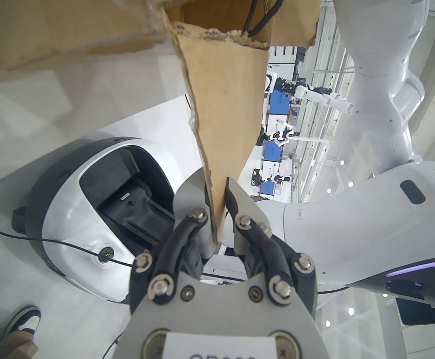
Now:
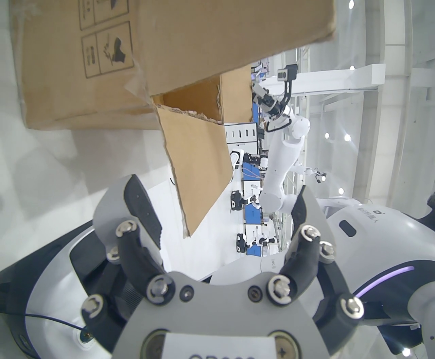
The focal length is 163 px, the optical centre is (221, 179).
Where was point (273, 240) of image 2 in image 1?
[288, 179]
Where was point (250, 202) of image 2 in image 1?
[273, 138]
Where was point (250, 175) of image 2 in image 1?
[277, 108]
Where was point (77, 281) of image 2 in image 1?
[91, 209]
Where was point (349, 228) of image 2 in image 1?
[415, 192]
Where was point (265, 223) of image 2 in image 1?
[283, 161]
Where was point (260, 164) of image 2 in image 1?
[294, 93]
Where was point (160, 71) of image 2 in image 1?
out of view
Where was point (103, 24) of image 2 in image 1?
out of view
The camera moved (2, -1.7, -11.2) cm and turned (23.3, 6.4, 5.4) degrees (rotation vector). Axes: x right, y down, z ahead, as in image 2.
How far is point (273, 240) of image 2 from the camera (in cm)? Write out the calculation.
Match in image 1: (288, 179)
Lens distortion: small
With the camera's turn undone = (288, 179) rotated by (-23.3, -6.4, -5.4) degrees = (275, 242)
Disparity in x = 275 − 273 = 2 px, too small to triangulate
Depth by eye ≈ 637.3 cm
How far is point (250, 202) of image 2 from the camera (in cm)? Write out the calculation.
Match in image 1: (273, 138)
Lens distortion: small
With the camera's turn undone = (273, 138) rotated by (-23.3, -6.4, -5.4) degrees = (252, 202)
Disparity in x = 252 − 250 = 2 px, too small to triangulate
Depth by eye ≈ 577.6 cm
